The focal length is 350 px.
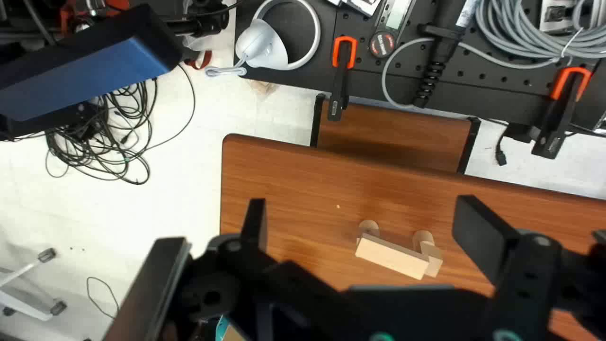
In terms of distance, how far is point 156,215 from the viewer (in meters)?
1.545

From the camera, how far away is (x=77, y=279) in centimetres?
185.3

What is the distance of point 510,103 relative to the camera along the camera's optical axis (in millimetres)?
435

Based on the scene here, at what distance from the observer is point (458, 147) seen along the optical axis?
67.7cm

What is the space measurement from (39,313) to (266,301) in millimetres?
2494

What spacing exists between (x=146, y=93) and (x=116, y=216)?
635 millimetres

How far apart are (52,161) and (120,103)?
522mm

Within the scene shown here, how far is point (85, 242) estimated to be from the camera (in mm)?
1722

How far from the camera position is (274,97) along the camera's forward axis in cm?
122.3

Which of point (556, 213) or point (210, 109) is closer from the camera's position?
point (556, 213)

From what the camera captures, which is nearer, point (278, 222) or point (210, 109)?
point (278, 222)

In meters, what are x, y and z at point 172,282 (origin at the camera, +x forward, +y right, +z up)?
(0.095, -0.036, -0.030)

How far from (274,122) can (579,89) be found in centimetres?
95.9

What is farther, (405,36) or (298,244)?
(298,244)

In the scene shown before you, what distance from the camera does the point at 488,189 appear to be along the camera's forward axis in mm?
466

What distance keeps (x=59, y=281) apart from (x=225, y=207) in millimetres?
1869

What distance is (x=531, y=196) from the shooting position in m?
0.457

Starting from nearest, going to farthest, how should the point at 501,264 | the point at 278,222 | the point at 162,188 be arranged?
1. the point at 501,264
2. the point at 278,222
3. the point at 162,188

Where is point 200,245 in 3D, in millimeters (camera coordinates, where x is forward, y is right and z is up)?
(1563, -461, -332)

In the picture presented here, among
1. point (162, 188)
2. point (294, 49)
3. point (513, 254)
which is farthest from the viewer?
point (162, 188)

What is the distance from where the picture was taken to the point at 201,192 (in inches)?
56.94

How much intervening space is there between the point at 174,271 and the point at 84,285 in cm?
216.7

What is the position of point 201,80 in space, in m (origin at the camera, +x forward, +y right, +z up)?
(1.258, -0.366, 0.328)
